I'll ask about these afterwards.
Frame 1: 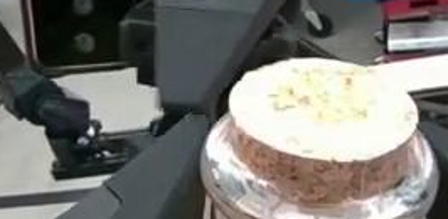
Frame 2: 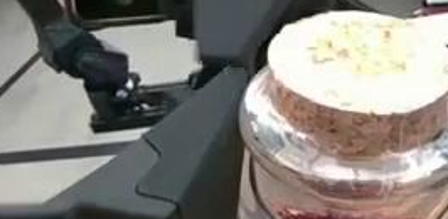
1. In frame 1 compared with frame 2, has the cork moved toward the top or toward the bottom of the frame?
toward the bottom
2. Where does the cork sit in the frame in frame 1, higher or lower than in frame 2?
lower
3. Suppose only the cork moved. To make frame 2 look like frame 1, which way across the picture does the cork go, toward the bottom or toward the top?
toward the bottom
